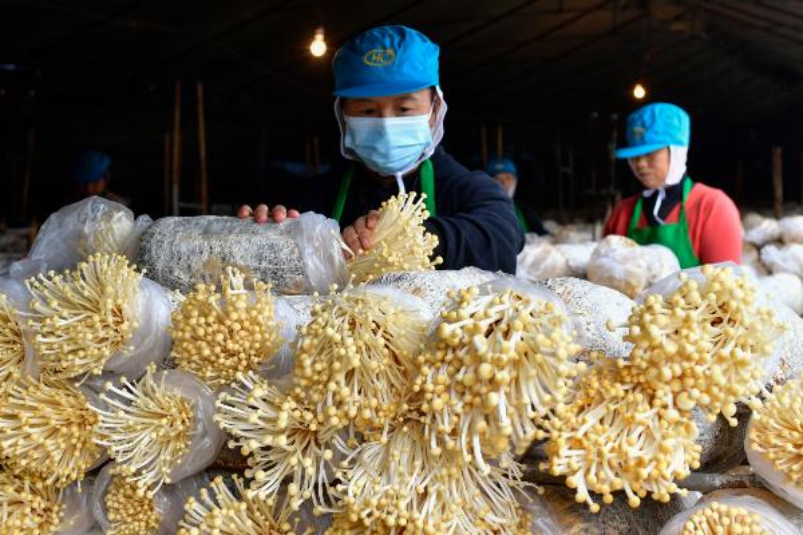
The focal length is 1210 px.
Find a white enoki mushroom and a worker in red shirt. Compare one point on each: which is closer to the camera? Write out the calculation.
White enoki mushroom: at (494, 372), depth: about 154.3 cm
Worker in red shirt: at (673, 194), depth: about 343.2 cm
Compare the depths: 154.3 < 343.2
Answer: white enoki mushroom
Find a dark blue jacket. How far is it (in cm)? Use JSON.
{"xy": [455, 206], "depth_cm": 245.6}
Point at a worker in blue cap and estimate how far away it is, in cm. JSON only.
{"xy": [402, 157], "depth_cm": 240.7}
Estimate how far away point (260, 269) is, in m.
1.939
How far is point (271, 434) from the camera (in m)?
1.652
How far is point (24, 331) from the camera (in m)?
1.771
